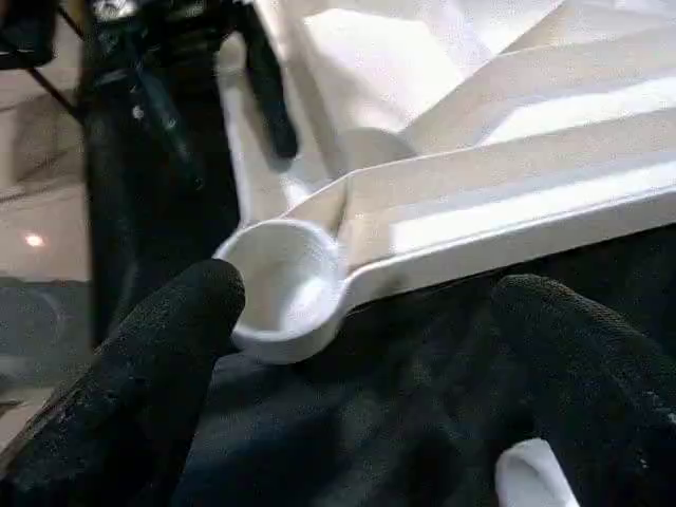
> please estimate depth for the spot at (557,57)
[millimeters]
about 278 mm
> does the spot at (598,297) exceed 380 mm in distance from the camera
no
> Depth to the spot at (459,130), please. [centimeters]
about 25.2 cm
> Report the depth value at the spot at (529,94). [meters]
about 0.274 m
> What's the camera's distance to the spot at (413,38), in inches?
about 12.0 in
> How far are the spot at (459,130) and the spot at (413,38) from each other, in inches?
about 4.0 in
